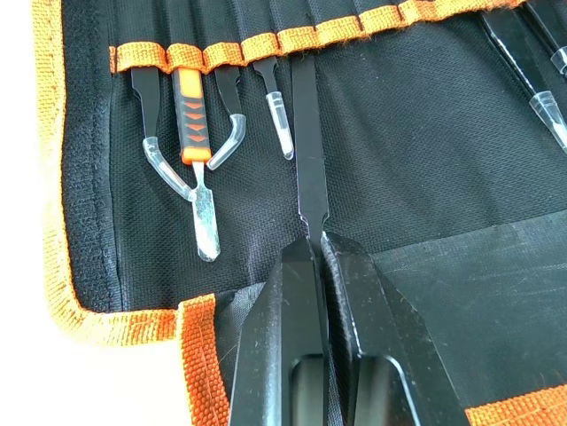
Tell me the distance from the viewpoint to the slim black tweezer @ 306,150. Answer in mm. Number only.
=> 113
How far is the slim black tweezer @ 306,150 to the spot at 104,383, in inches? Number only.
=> 3.5
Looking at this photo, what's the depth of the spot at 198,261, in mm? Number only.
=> 104
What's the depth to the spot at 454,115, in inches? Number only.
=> 4.6
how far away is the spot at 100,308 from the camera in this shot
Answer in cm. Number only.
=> 9.7
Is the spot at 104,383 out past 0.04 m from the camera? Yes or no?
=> yes
